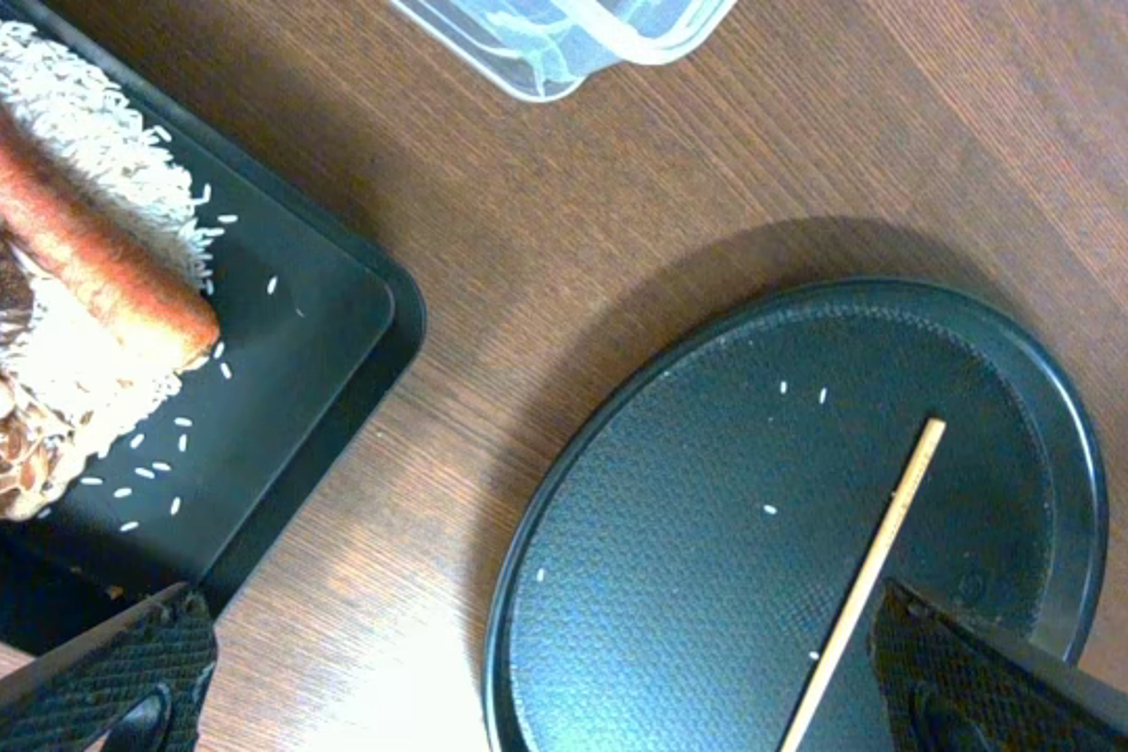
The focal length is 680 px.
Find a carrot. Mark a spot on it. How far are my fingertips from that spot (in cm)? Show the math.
Where the fingertips would meet: at (540, 618), depth ≈ 9.5 cm
Carrot: at (153, 312), depth ≈ 22.8 cm
Ahead = object depth - fingertip depth = 22.8 - 9.5 = 13.3 cm
Right of the fingertips ≈ -13.2 cm
Down from the fingertips ≈ -5.6 cm
Distance = √(ahead² + right² + down²) = √(13.3² + (-13.2)² + (-5.6)²) = 19.6 cm
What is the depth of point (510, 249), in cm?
28.9
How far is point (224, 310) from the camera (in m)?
0.264
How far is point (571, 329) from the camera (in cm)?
30.3
